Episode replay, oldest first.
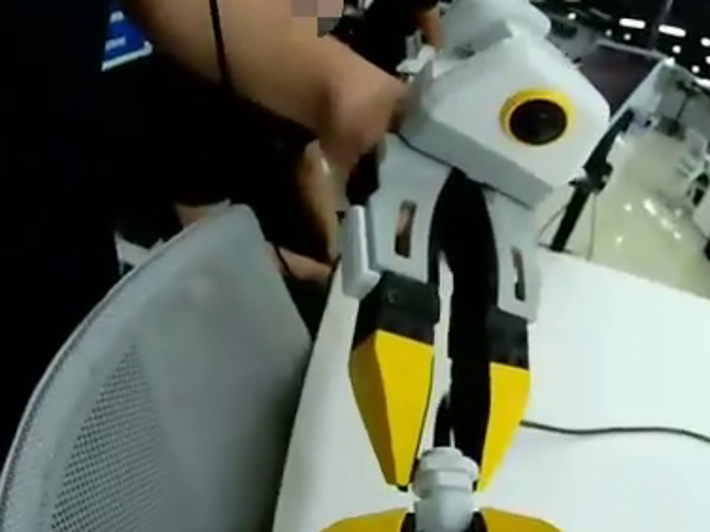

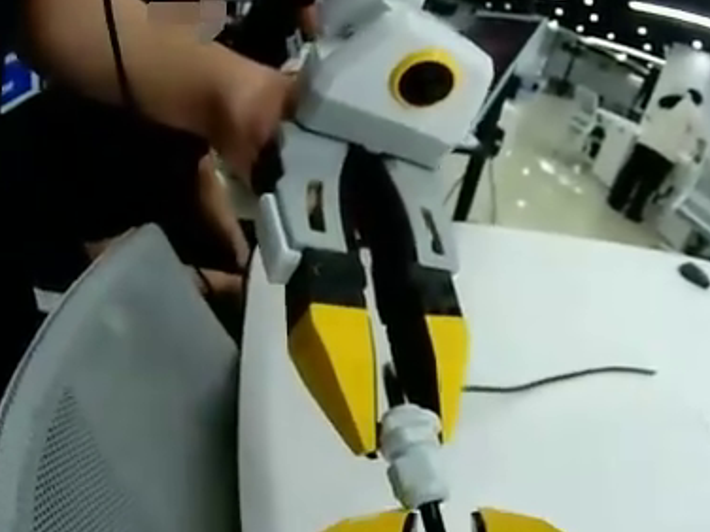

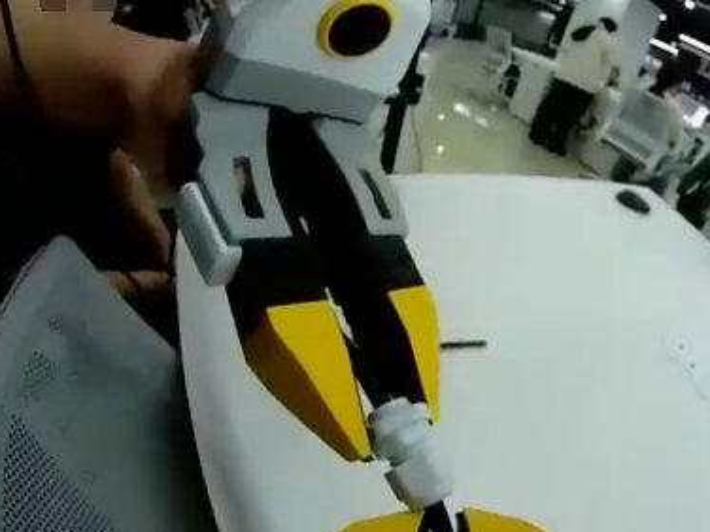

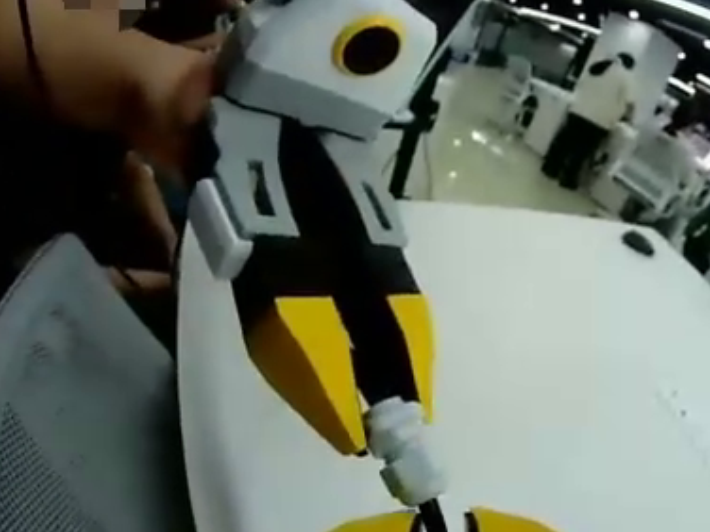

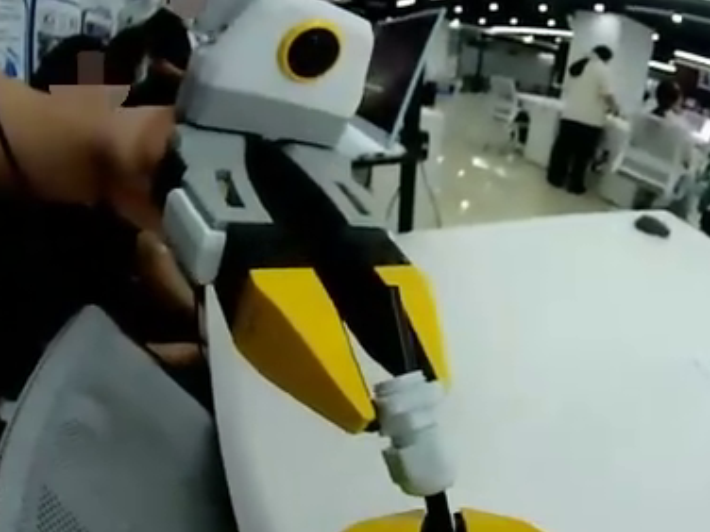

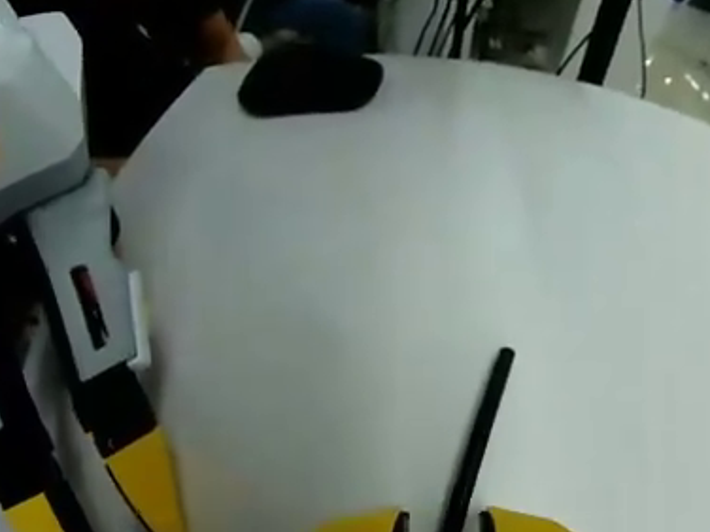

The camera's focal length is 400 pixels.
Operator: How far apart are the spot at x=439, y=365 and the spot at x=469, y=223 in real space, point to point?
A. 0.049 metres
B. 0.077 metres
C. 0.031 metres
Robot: B
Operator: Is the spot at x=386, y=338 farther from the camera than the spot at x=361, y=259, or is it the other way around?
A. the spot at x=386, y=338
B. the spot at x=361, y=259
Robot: B
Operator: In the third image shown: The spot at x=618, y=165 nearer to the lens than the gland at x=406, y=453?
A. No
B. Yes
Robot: A
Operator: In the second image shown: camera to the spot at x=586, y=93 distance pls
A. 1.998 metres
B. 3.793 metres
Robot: B
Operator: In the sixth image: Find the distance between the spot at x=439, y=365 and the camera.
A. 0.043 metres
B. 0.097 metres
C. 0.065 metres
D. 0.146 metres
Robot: D
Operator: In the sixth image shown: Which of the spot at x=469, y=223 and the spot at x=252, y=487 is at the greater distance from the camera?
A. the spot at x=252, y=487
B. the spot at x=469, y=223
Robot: B
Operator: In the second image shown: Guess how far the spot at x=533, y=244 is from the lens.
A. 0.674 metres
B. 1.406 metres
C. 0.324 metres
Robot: A
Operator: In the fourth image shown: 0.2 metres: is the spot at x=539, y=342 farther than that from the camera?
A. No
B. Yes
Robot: B
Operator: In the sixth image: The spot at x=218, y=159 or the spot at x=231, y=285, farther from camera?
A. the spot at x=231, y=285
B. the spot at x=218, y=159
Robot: B
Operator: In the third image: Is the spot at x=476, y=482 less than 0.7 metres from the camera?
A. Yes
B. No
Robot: A
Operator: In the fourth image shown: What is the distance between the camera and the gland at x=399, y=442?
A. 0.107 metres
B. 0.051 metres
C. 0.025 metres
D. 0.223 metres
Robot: A
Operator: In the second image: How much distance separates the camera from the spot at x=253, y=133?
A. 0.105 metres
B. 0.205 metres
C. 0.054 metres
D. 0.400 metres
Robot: B
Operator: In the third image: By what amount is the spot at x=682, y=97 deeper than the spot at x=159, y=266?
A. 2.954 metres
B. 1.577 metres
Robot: B
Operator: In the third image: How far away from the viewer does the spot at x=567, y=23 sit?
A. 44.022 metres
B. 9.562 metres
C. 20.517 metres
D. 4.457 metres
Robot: D
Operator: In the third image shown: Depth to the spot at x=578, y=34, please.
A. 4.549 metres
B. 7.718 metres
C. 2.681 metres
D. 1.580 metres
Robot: C
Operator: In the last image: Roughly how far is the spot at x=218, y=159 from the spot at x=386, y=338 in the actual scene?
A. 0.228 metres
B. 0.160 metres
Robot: B
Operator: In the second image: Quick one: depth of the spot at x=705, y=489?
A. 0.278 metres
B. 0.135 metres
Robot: A
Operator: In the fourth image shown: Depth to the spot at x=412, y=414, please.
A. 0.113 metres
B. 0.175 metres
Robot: A
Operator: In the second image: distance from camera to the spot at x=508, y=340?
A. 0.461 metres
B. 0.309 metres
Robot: A
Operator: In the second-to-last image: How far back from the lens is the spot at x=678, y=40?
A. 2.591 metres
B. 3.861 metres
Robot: B
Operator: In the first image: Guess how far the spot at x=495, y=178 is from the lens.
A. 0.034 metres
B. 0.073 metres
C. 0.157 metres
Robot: C
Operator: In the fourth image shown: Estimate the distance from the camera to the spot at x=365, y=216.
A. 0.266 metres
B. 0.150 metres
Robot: B
